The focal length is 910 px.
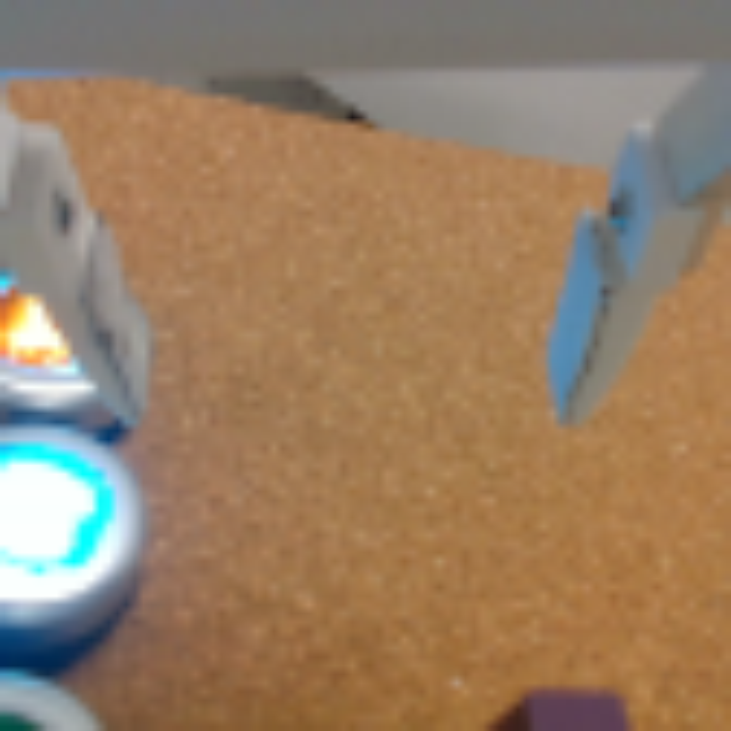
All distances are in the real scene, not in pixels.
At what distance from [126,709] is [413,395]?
0.174 m

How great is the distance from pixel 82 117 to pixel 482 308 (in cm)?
21.7

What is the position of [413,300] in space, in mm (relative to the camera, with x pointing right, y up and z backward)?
(19, 32, -437)

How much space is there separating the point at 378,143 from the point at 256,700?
31.9 cm

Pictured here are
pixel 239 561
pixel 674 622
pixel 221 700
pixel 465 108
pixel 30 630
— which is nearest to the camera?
pixel 30 630

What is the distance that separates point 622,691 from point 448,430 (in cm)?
12.1

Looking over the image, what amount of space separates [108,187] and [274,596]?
214mm

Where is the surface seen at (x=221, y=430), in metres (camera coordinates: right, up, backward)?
(-0.059, -0.025, -0.357)

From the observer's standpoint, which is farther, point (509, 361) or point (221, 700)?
point (509, 361)

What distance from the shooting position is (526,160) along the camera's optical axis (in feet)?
1.789

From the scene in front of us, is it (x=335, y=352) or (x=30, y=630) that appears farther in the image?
(x=335, y=352)

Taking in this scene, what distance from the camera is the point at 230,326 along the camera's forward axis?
0.393m

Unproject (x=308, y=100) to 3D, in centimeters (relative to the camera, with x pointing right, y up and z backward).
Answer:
(-8.8, 36.2, -124.4)

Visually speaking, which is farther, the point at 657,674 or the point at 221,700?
the point at 657,674

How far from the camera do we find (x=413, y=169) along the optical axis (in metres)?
0.505

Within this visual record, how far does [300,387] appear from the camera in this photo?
0.382 metres

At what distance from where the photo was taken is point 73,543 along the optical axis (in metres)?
0.266

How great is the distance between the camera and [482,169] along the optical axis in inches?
20.68

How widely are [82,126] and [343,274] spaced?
146 millimetres

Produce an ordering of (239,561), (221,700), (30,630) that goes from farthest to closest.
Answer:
(239,561), (221,700), (30,630)

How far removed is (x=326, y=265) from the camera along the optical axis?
1.424ft

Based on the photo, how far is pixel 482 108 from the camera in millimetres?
974

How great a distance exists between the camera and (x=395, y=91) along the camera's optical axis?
0.987 m
